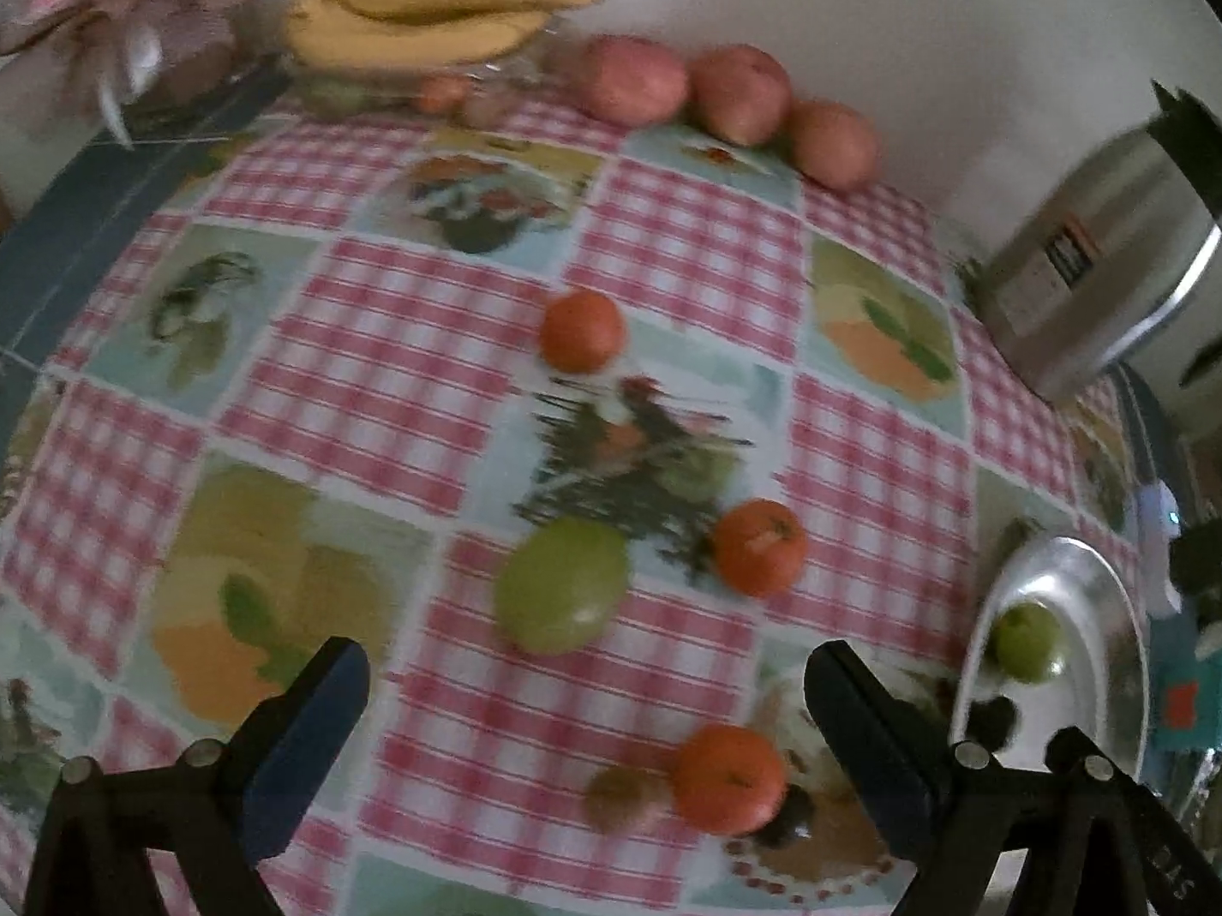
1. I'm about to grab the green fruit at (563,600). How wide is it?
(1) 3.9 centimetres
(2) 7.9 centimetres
1
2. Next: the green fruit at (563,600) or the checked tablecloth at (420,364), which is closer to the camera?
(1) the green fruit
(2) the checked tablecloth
1
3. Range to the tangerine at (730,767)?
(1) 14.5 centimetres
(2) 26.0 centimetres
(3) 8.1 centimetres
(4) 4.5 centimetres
1
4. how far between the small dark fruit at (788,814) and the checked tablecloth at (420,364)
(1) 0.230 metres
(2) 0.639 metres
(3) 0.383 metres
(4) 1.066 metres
1
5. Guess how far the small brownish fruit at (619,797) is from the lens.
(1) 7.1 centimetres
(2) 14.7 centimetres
2
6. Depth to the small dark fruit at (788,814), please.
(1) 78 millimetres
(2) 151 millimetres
2
